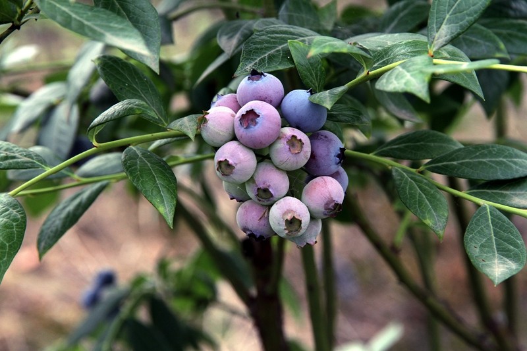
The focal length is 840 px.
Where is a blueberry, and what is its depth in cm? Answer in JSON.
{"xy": [257, 124], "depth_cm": 24.9}
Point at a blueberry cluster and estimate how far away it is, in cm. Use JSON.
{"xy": [275, 159], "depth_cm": 25.6}
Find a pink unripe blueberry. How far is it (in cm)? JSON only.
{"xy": [260, 89], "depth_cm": 25.8}
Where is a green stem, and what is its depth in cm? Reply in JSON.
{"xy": [95, 151], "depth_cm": 27.3}
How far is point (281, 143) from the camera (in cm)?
25.5
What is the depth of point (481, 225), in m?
0.272
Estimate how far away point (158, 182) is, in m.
0.265
